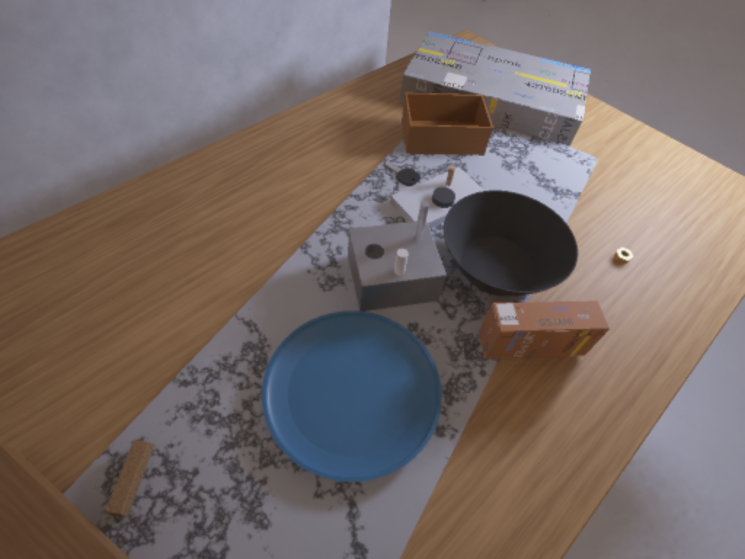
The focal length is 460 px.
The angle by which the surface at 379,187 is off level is 0°.
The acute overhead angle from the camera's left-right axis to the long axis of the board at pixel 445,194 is 33°.
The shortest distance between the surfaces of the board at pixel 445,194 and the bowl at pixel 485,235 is 2.8 cm.
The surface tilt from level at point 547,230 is 60°.
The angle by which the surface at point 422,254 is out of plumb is 90°.
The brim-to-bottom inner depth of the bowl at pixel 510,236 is 4.5 cm.
